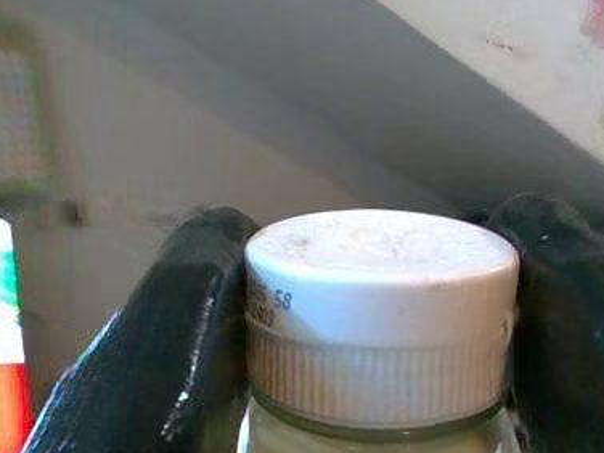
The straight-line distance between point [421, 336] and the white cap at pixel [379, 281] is 0.7cm.
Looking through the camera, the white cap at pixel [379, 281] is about 6.9cm away.
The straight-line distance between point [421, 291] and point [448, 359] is 0.8cm.
